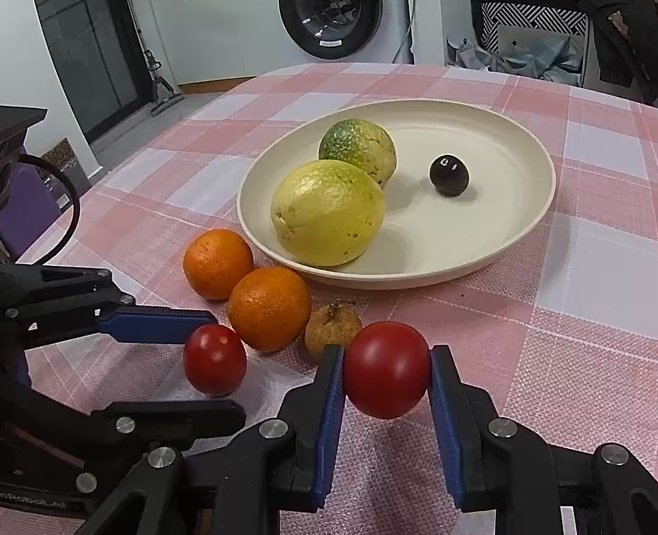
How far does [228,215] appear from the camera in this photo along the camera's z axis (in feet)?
0.896

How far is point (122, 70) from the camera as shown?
6.206ft

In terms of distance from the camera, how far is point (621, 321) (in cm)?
13.3

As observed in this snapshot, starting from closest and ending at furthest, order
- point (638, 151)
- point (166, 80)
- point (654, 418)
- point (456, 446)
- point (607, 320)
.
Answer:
point (456, 446) → point (654, 418) → point (607, 320) → point (638, 151) → point (166, 80)

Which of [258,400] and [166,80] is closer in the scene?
[258,400]

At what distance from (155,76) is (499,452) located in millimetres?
2681

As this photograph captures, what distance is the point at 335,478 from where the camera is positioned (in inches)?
4.98

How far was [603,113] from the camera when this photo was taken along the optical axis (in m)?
0.261

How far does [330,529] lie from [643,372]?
0.145 m

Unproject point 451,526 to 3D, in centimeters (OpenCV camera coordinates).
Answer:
(3.9, 9.1, 10.2)

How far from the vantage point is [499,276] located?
173 mm

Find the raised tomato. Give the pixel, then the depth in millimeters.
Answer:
[388,368], 102 millimeters

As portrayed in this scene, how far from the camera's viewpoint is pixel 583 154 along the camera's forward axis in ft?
0.733

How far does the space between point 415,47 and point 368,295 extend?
1355 mm

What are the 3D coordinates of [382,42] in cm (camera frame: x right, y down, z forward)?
(17.6, -86.8, 124.2)

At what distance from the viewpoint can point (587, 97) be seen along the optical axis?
0.288 m

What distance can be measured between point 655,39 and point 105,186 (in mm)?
1063

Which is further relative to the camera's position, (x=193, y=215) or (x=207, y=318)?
(x=193, y=215)
